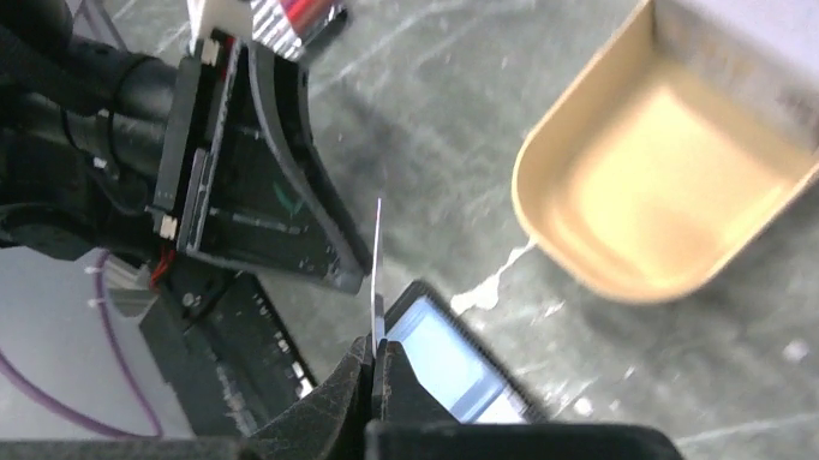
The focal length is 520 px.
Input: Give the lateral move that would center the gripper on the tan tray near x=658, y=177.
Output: Right 13.1 centimeters
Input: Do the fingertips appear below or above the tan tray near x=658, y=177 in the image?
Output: Below
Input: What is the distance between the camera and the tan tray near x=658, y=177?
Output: 25.3 centimeters
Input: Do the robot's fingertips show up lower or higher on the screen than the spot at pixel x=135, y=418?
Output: Higher
